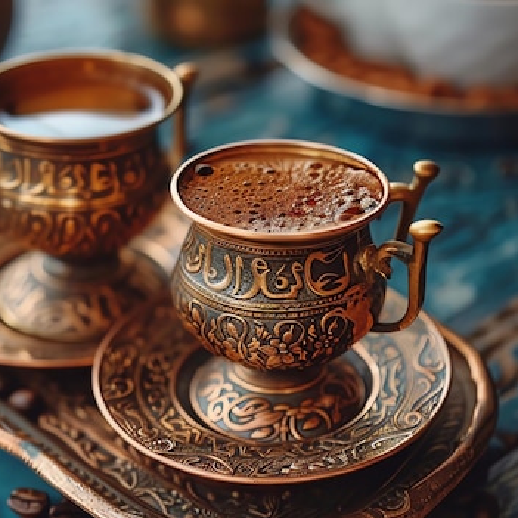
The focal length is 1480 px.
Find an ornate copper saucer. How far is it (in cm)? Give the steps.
Position in the image: (270, 449)
Edge pixels: (96, 396), (439, 405)
Size in the image = sqrt((439 - 96)^2 + (405 - 396)^2) = 343 px
True size: about 10.4 cm
Depth = focal length * true size / size in the image = 1480 * 10.4 / 343 = 44.9 cm
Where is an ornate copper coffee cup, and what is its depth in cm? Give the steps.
Position in the image: (67, 180)
Edge pixels: (40, 337), (90, 53)
Size in the image = sqrt((90 - 40)^2 + (337 - 53)^2) = 288 px
True size: about 9.7 cm
Depth = focal length * true size / size in the image = 1480 * 9.7 / 288 = 49.8 cm
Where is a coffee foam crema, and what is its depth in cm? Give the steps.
Position in the image: (279, 194)
Edge pixels: (179, 191), (382, 195)
Size in the image = sqrt((382 - 179)^2 + (195 - 191)^2) = 203 px
True size: about 5.9 cm
Depth = focal length * true size / size in the image = 1480 * 5.9 / 203 = 43.0 cm
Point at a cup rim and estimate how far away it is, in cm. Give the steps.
Position in the image: (281, 235)
Edge pixels: (170, 188), (388, 195)
Size in the image = sqrt((388 - 170)^2 + (195 - 188)^2) = 218 px
True size: about 6.3 cm
Depth = focal length * true size / size in the image = 1480 * 6.3 / 218 = 42.8 cm
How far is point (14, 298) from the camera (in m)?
0.52
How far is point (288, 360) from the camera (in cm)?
43.2
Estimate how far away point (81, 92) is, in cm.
51.4
